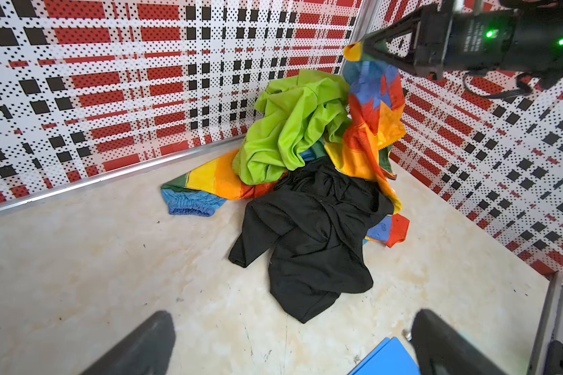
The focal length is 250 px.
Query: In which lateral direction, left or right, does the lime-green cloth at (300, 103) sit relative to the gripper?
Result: right
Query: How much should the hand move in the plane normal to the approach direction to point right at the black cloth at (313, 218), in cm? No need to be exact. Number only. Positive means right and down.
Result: [4, 16]
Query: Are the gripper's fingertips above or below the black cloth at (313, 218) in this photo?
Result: below
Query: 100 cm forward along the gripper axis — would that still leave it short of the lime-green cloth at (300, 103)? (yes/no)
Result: no
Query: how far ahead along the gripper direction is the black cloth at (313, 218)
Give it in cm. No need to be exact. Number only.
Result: 30
